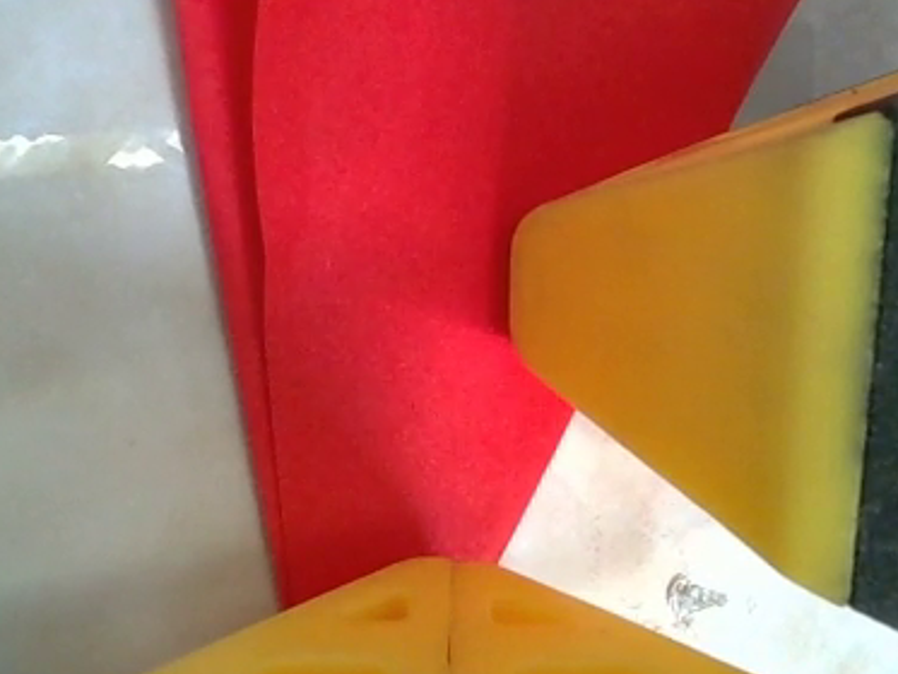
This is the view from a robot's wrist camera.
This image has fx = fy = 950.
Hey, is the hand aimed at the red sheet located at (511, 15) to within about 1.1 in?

No

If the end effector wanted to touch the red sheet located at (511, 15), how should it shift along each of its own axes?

0.2 in to the right / 2.1 in up / 1.0 in forward

